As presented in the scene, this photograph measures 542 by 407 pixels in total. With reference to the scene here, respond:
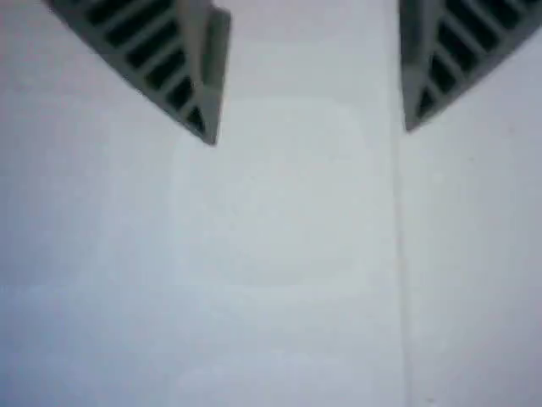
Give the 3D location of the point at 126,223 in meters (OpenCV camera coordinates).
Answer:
(-0.090, 0.012, 0.239)

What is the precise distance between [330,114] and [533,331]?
0.609 feet

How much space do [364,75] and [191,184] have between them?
0.390 feet

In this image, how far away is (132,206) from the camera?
0.776 ft

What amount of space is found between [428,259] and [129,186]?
0.188 m

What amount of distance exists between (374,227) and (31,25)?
23.2 cm

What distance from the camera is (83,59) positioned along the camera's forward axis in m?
0.222

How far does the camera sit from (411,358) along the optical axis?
247 mm

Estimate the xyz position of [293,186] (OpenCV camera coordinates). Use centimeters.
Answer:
(1.4, -1.1, 23.0)

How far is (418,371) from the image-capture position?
0.815ft

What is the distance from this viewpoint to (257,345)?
9.83 inches

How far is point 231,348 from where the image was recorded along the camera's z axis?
0.251 m

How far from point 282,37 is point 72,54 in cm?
12.1

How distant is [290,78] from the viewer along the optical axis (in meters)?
0.219

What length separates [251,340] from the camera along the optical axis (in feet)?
0.817

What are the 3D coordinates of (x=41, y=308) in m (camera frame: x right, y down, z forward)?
(-0.150, 0.068, 0.252)

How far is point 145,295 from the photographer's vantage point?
0.247m

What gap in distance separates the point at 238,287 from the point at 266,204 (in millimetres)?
57
